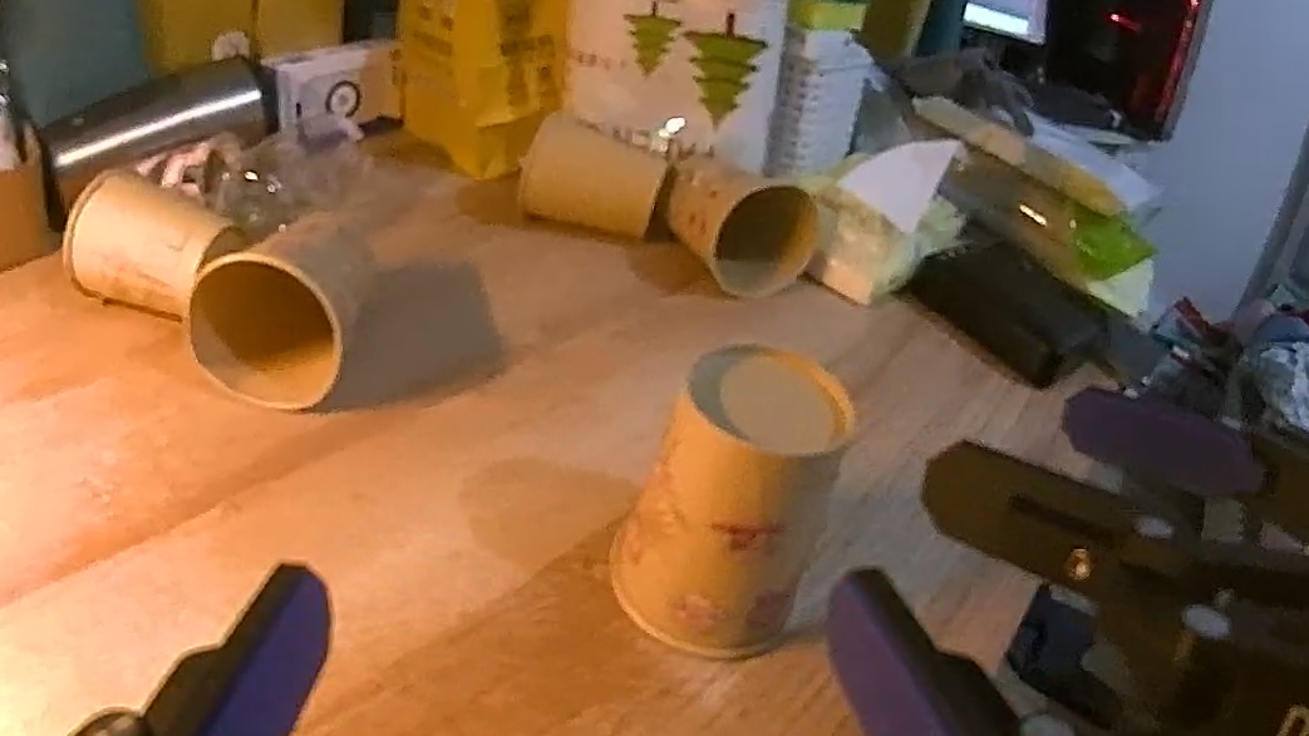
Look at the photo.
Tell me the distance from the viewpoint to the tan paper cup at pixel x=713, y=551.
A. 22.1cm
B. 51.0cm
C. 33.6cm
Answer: A.
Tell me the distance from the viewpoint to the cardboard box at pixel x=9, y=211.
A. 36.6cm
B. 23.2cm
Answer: A.
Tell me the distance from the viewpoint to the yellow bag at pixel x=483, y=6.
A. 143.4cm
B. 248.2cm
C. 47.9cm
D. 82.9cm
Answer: C.
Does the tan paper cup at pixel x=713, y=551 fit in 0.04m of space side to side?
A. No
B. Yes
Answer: A.
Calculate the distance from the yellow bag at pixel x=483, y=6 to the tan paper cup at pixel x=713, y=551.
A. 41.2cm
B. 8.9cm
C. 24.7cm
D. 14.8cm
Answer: A.
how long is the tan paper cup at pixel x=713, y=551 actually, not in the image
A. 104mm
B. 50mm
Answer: A.
